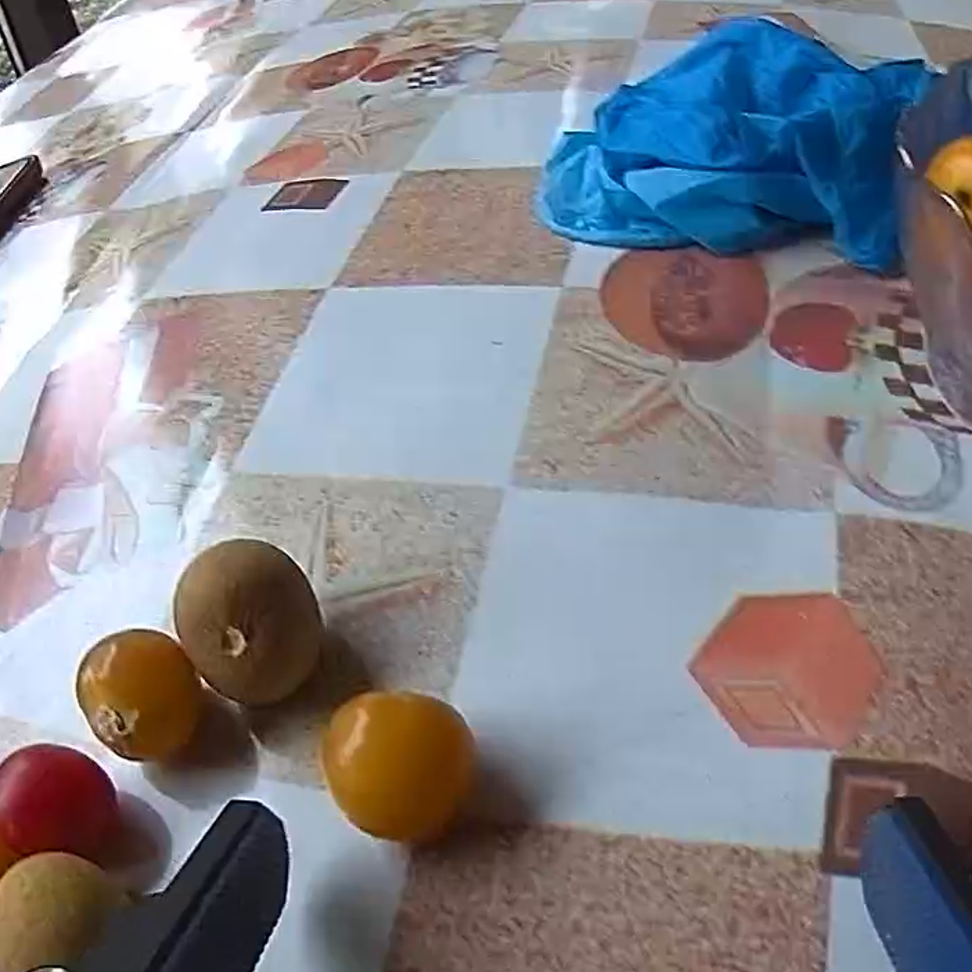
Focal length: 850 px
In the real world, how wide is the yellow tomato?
Side to side, the width of the yellow tomato is about 2.3cm.
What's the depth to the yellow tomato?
The distance from the camera to the yellow tomato is 11.5cm.
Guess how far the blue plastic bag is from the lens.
The distance between the camera and the blue plastic bag comes out to 19.6cm.
